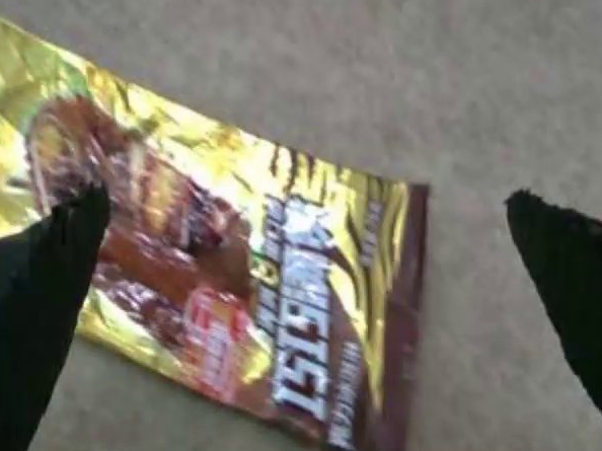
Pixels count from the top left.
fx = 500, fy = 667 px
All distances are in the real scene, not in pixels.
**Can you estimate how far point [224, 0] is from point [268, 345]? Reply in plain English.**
roughly 12.6cm

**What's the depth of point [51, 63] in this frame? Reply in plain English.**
Approximately 18.0cm.

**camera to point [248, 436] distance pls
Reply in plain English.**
Its depth is about 15.1cm.

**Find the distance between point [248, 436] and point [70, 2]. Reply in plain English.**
They're about 16.1cm apart.

